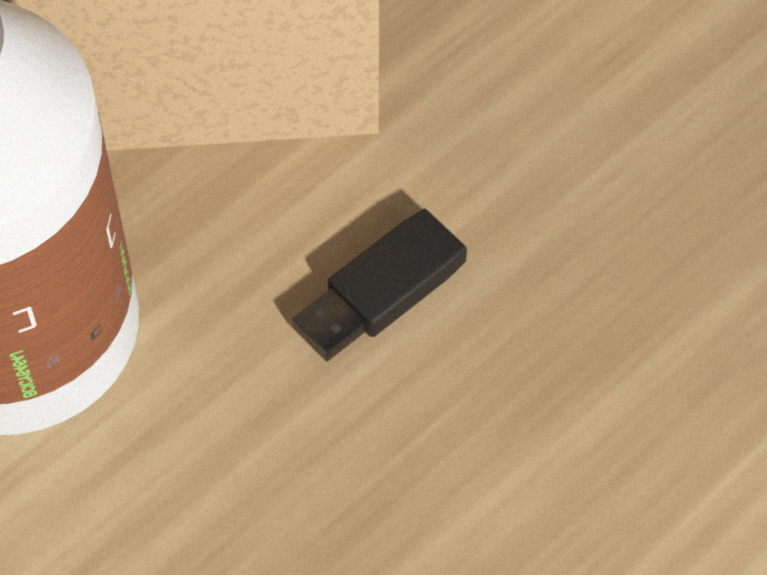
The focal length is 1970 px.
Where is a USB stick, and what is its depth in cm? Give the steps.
Position in the image: (381, 284)
Endpoints: (307, 342), (449, 230)
Span in pixels = √((449 - 307)² + (342 - 230)²) = 181 px
Physical span ≈ 4.2 cm
Distance = focal length · physical span / span in pixels = 1970 · 4.2 / 181 = 45.7 cm
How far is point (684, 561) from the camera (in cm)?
41.8
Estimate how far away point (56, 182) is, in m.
0.366
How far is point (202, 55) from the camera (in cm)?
44.0
